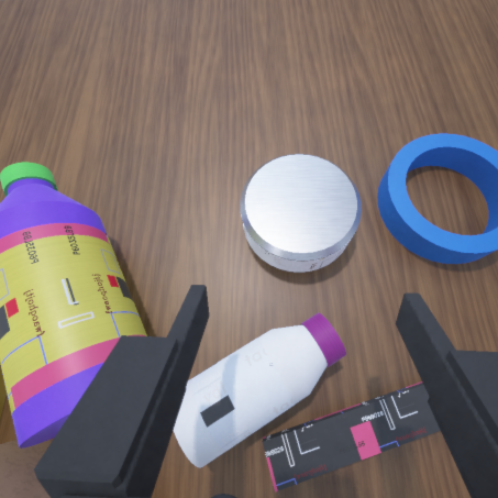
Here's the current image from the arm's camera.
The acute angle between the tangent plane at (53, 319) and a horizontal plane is 15 deg.
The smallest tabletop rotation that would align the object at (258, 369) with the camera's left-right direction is 29 deg.
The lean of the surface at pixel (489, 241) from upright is 90 deg.
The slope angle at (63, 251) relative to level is 37 deg.
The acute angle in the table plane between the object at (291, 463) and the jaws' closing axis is 19 deg.
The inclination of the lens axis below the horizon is 69 deg.
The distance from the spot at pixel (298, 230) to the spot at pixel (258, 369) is 4 inches.
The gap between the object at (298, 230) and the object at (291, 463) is 4 inches.
